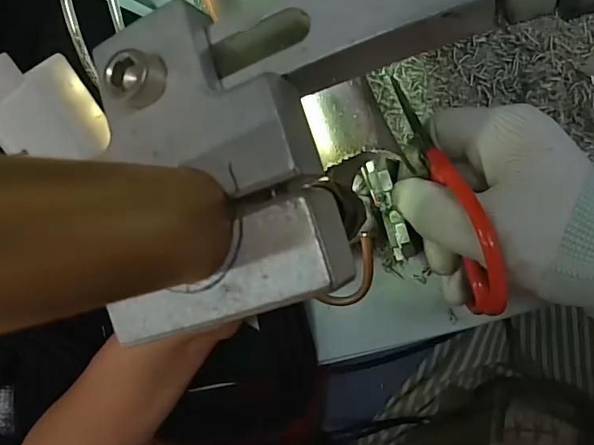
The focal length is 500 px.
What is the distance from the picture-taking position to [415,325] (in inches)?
10.48

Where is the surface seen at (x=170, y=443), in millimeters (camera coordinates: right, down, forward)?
(-180, 318, 646)

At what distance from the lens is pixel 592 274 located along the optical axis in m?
0.162

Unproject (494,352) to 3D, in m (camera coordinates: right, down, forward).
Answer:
(0.181, 0.115, 0.413)

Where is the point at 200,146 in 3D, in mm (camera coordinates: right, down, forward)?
(-14, -11, 71)

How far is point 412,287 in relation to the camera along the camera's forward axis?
0.267m

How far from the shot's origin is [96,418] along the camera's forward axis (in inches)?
9.72

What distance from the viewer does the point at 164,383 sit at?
247 mm

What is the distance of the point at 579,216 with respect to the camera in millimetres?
165

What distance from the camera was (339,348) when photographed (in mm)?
286

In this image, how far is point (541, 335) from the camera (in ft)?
1.345

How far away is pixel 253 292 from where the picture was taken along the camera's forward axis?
230mm
